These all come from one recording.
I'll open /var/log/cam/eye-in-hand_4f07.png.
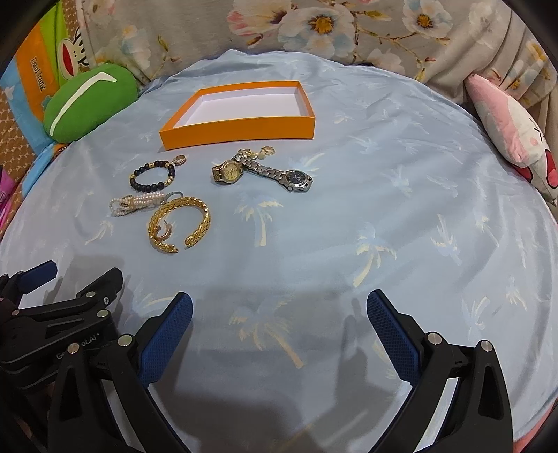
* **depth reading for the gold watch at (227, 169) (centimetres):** 20
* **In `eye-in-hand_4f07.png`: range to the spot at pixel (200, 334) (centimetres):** 12
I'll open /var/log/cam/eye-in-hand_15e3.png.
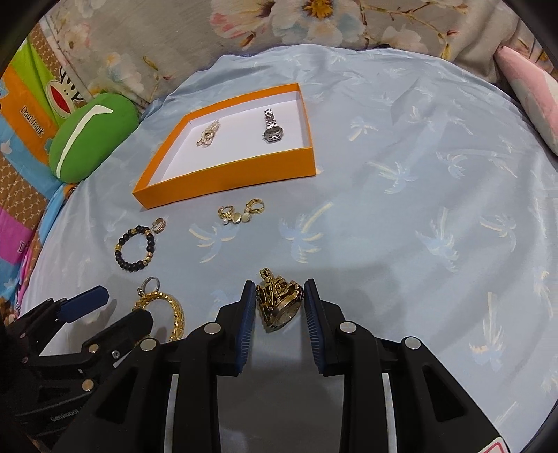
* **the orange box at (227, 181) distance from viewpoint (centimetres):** 20
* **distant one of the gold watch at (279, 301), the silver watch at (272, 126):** silver watch
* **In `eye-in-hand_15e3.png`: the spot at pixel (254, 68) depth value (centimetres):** 37
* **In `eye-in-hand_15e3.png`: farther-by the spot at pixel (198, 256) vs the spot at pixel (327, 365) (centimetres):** 11
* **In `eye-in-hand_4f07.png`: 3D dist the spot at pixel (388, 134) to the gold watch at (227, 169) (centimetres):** 25
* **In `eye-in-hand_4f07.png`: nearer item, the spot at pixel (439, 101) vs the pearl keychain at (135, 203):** pearl keychain at (135, 203)
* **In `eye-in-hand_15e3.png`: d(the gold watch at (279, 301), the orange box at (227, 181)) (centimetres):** 13
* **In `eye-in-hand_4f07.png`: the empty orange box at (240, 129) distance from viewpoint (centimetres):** 24
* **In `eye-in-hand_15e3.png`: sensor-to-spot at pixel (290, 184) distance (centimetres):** 19
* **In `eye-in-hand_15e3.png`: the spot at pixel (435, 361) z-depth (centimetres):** 5
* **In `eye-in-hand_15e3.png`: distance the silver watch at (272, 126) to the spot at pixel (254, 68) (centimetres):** 26
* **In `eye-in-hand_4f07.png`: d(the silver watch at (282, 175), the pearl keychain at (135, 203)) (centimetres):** 15
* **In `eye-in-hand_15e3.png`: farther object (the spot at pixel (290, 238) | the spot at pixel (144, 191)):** spot at pixel (144, 191)
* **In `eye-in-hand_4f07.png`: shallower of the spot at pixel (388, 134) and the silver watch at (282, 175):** silver watch at (282, 175)
